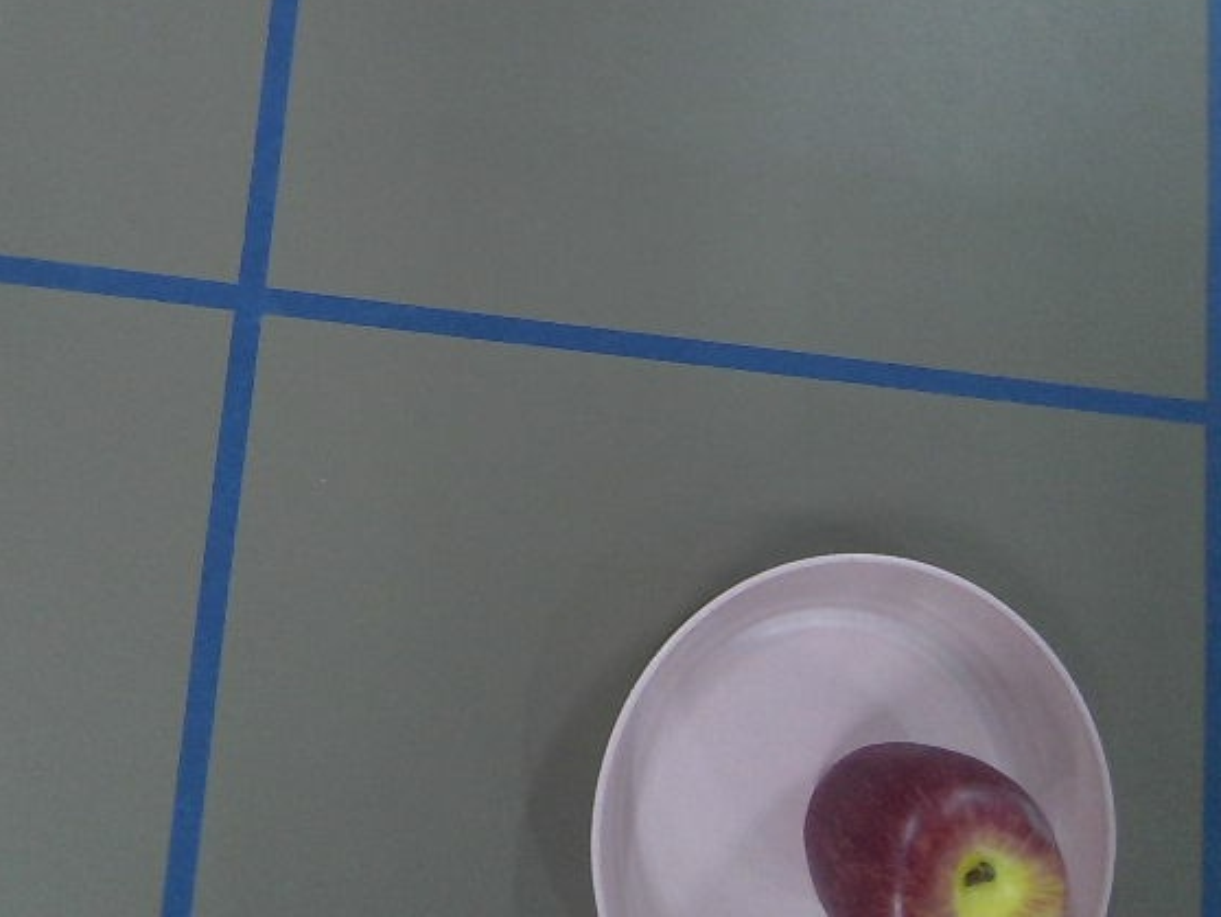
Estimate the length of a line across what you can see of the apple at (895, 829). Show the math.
Physical size ≈ 7.8 cm
Opposite edges: (804, 829), (1051, 829)
Size in pixels = 1051 - 804 = 247 px
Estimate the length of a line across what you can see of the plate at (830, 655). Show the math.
Physical size ≈ 18.3 cm
Opposite edges: (611, 735), (1097, 735)
Size in pixels = 1097 - 611 = 486 px
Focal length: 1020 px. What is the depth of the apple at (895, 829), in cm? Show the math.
Distance = focal length × physical size / size in pixels = 1020 × 7.8 / 247 = 32.2 cm
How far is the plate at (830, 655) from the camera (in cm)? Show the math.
Distance = focal length × physical size / size in pixels = 1020 × 18.3 / 486 = 38.4 cm
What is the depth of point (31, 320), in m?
0.378
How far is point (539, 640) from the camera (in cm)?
37.8
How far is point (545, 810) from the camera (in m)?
0.371
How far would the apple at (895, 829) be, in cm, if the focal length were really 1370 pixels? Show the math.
Distance = focal length × physical size / size in pixels = 1370 × 7.8 / 247 = 43.3 cm
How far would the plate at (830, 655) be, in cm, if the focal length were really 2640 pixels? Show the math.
Distance = focal length × physical size / size in pixels = 2640 × 18.3 / 486 = 99.4 cm
